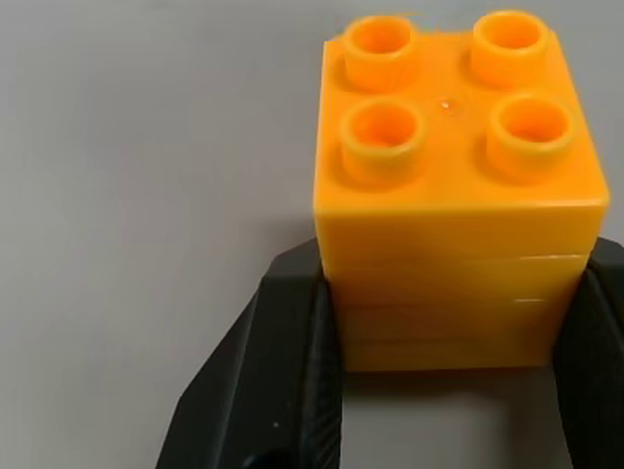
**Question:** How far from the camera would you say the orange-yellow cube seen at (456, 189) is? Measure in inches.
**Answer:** Roughly 2.8 inches

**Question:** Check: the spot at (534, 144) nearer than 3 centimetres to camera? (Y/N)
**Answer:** N

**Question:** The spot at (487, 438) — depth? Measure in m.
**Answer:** Roughly 0.088 metres

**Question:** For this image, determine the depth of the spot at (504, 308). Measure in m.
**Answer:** Roughly 0.082 metres

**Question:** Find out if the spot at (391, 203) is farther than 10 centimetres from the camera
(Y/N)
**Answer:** N

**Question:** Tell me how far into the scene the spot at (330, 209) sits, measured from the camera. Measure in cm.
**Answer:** Roughly 7.2 centimetres

